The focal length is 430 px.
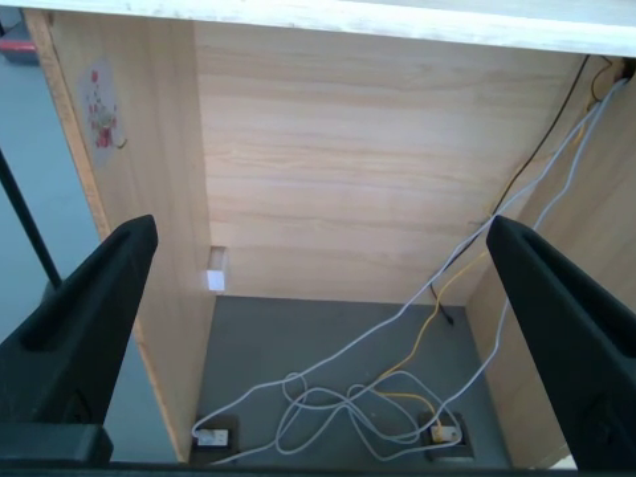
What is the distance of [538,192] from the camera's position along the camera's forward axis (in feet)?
3.312

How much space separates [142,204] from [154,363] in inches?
9.25

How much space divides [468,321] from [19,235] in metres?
1.331

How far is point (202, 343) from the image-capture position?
102.1 cm

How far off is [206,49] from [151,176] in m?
0.325

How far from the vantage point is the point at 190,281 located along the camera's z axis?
2.789ft

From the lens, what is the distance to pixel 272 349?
1.142m

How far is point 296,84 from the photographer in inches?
32.58

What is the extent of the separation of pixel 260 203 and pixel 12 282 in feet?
2.495

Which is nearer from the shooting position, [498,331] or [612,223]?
[612,223]

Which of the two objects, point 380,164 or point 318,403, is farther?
point 318,403

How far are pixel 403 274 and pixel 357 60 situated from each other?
1.968ft

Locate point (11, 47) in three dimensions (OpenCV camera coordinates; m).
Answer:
(-1.358, -0.847, 1.951)

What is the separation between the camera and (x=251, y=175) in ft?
3.150

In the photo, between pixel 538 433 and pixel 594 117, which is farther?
pixel 538 433

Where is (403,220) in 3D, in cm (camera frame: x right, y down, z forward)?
(19.7, -3.8, 107.8)

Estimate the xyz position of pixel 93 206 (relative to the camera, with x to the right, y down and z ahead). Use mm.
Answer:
(-211, -30, 413)

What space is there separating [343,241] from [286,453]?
0.501m

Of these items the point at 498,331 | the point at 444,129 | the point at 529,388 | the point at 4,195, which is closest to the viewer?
the point at 444,129

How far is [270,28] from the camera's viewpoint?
30.03 inches

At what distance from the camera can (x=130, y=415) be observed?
1.059 m

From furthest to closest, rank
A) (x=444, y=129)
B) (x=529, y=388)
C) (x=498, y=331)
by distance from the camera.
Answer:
1. (x=498, y=331)
2. (x=529, y=388)
3. (x=444, y=129)

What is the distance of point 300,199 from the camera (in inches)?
39.95
